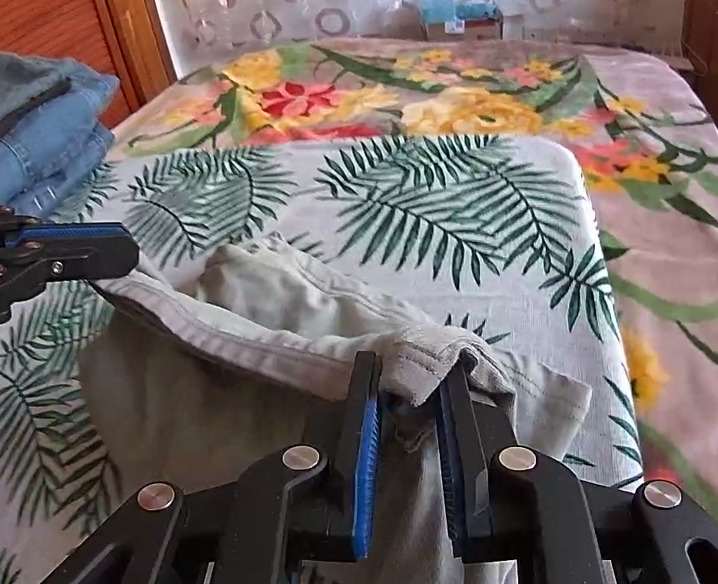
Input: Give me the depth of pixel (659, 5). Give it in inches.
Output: The depth is 53.8 in.
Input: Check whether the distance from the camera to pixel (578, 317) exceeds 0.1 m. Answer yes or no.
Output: Yes.
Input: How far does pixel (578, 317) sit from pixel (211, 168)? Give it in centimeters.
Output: Looks like 32.5 cm.
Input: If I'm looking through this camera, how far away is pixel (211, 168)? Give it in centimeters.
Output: 40.6 cm from the camera.
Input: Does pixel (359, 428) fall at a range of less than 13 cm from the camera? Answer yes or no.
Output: Yes.
